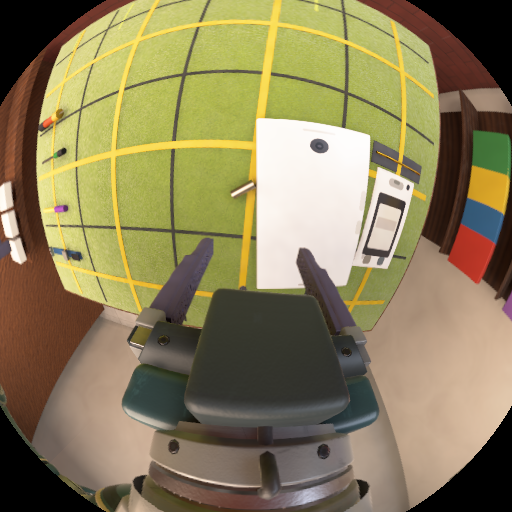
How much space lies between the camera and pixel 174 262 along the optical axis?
387mm

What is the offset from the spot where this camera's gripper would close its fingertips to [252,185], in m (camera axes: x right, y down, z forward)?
(-0.006, -0.119, 0.130)

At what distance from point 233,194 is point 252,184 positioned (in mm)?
38

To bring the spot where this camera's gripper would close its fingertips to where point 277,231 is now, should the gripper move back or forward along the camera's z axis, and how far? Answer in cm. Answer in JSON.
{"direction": "forward", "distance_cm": 17.8}

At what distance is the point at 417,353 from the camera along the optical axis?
2.630 feet

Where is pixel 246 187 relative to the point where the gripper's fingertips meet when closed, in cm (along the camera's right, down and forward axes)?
(-1.7, -11.6, 13.1)

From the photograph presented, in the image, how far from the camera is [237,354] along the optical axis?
31 mm

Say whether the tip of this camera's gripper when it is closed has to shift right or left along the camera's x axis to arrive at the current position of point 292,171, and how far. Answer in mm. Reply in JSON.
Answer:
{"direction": "right", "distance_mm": 66}

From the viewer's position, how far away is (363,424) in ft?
0.097

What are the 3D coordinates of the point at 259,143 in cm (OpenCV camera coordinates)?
(0.6, -19.6, 27.0)

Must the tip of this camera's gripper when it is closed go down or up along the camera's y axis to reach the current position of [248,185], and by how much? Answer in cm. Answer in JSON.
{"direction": "up", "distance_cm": 11.9}

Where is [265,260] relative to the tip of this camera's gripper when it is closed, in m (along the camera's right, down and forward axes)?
(0.020, 0.015, 0.208)

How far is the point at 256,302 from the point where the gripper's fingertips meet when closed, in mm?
124

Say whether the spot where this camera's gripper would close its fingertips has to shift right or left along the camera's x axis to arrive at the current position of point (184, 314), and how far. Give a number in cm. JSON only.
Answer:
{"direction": "left", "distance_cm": 4.1}

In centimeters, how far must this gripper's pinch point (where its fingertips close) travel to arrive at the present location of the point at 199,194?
21.9

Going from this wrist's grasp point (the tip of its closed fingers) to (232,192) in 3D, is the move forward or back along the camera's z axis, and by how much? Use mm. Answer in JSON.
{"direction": "forward", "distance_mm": 136}

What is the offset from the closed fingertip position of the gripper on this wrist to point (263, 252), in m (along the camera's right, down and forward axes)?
(0.016, -0.002, 0.199)

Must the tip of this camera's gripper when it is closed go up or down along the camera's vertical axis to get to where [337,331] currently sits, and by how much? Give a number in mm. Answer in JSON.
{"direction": "down", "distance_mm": 43}

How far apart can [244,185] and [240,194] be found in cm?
1.8
